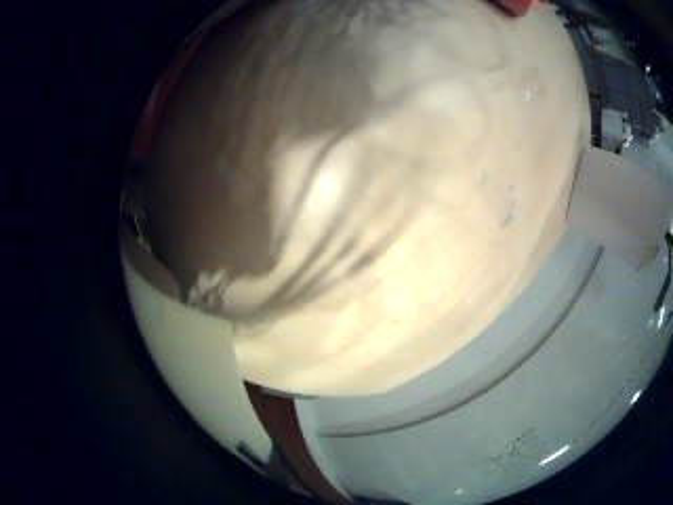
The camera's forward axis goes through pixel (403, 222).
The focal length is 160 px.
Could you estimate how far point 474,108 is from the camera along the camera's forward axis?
0.198ft

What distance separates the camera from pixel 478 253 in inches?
4.32

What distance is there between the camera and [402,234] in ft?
0.243

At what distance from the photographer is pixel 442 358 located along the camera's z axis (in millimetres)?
240

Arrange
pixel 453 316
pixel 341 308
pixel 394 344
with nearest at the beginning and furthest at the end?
1. pixel 341 308
2. pixel 394 344
3. pixel 453 316

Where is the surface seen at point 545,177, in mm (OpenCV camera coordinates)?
(137, -43, 115)

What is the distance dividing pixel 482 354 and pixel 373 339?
723 mm

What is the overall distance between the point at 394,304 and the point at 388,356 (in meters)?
0.099

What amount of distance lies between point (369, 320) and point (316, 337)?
0.039 meters

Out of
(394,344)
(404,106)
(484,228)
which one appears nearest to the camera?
(404,106)

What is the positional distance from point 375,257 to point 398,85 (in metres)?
0.073

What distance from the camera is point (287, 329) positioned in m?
0.070

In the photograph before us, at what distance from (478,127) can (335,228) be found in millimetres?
81

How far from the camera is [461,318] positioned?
0.528 feet

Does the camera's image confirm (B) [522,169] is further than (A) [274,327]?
Yes

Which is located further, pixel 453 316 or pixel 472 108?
pixel 453 316

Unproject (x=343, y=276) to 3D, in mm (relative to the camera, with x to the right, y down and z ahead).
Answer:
(-29, 26, 71)

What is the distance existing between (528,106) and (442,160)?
8.6 centimetres

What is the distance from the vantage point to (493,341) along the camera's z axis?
51.7cm

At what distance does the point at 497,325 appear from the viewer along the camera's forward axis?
0.553 meters

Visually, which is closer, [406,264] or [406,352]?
[406,264]

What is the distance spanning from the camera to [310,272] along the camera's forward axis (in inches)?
2.46

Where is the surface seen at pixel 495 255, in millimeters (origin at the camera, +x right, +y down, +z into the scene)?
(80, 29, 124)
